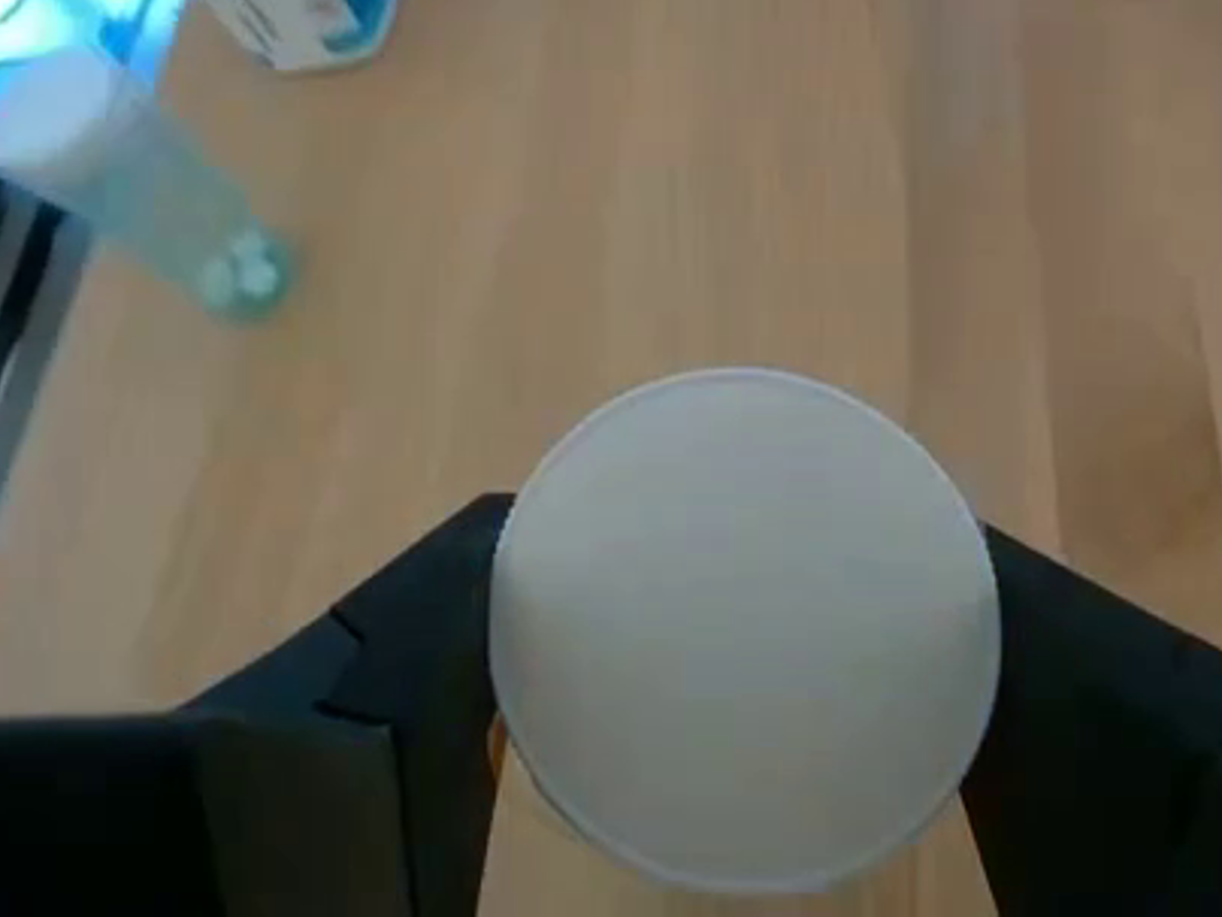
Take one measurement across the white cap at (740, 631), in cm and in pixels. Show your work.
True span ≈ 4.2 cm
Edge pixels: (491, 631), (999, 631)
Apparent span = 999 − 491 = 508 px
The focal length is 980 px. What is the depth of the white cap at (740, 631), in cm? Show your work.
Depth = focal length × true span / apparent span = 980 × 4.2 / 508 = 8.1 cm
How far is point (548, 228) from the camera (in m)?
0.210
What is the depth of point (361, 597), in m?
0.078
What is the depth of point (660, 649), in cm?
8.6
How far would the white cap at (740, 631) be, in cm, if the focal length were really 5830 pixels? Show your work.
Depth = focal length × true span / apparent span = 5830 × 4.2 / 508 = 48.2 cm
